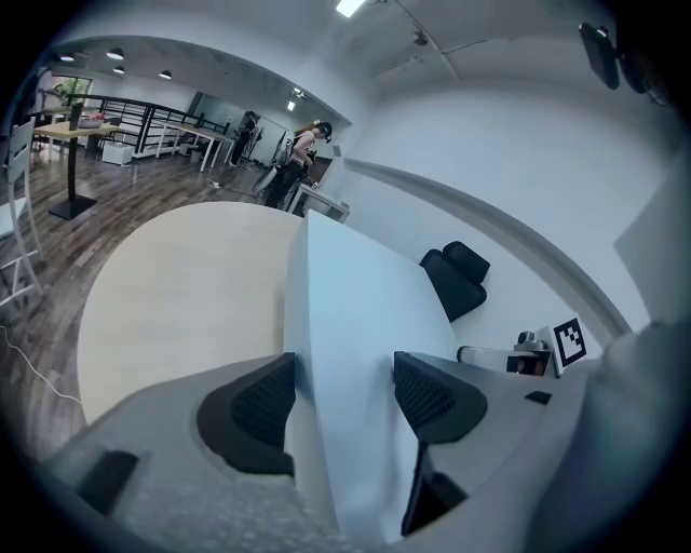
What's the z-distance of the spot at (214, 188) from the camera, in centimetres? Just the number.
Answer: 214.1
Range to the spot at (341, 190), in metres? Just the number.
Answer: 2.717
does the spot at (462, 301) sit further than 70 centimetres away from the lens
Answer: Yes.
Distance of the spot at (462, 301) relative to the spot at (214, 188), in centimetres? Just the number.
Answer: 358.5
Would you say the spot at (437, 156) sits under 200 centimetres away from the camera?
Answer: Yes.
